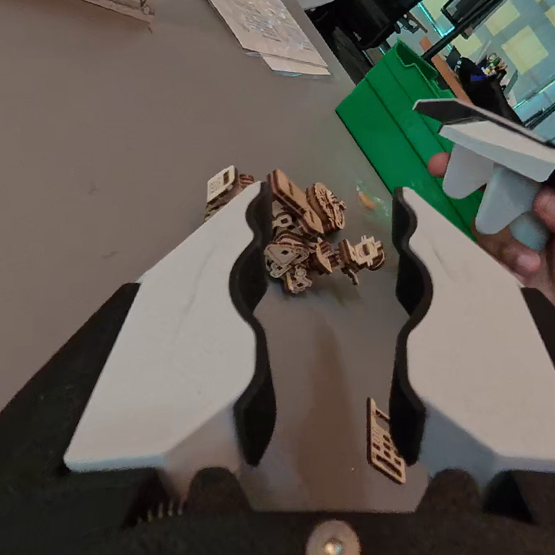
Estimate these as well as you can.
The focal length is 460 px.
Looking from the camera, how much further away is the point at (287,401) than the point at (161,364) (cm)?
13.7
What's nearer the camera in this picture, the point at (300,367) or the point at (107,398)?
point at (107,398)
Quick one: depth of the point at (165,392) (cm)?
7.7
